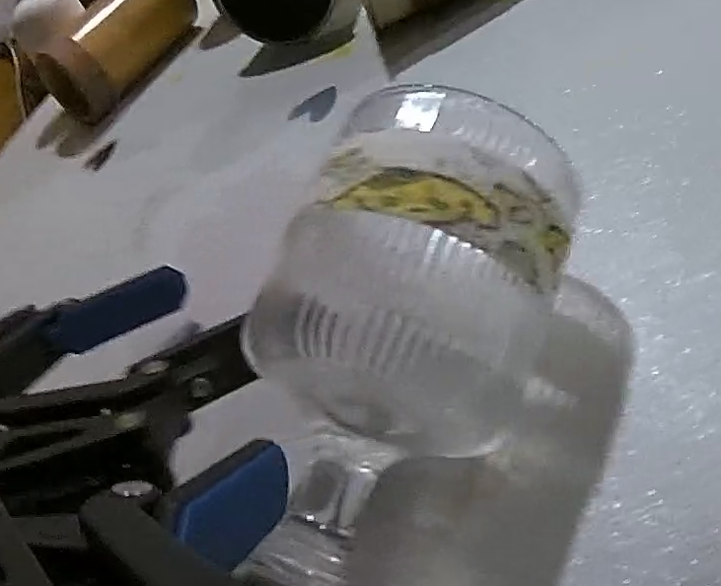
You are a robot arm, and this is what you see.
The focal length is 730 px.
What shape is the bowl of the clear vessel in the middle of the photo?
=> It is rounded, with a circular open rim.
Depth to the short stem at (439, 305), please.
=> 0.149 metres
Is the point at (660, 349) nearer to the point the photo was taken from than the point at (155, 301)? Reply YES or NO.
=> YES
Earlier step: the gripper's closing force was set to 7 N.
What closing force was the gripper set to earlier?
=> 7 N
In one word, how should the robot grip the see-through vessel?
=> Gently
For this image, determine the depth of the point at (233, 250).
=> 0.321 metres
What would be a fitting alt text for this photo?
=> A robot gripper with blue-tipped fingers reaches toward a clear goblet with a yellow patterned band on a pale surface.
